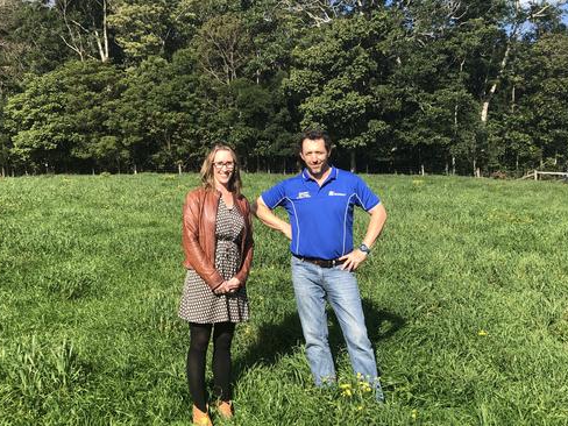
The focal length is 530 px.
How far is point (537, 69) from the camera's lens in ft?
163

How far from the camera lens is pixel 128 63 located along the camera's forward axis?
5571 cm

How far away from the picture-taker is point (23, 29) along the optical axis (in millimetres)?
52735

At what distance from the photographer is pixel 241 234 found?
170 inches

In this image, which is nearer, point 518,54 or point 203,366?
point 203,366

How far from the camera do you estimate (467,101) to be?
4703cm

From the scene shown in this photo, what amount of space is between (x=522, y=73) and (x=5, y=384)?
179 feet

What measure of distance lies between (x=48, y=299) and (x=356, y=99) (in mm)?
37992

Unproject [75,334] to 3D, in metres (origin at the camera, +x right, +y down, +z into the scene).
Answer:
(-2.26, 1.32, 5.72)

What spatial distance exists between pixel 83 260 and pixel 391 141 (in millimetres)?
40790

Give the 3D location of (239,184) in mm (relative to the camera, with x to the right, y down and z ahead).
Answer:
(-370, -235, 4386)

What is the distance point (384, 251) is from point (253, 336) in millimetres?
5122

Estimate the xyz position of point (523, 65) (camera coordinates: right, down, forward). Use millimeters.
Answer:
(21908, -13500, 49504)

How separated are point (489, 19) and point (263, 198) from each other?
51.1m

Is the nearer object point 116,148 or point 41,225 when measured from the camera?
point 41,225

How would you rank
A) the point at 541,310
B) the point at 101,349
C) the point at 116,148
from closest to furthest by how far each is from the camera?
the point at 101,349 < the point at 541,310 < the point at 116,148

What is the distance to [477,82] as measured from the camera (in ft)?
172

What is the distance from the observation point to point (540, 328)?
6.34 metres

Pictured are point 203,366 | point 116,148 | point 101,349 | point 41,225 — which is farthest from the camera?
point 116,148

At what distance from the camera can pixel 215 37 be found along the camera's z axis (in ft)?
163

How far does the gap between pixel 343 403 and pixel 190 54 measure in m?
47.9

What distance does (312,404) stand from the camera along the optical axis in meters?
4.43

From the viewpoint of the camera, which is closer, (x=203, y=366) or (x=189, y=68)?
(x=203, y=366)
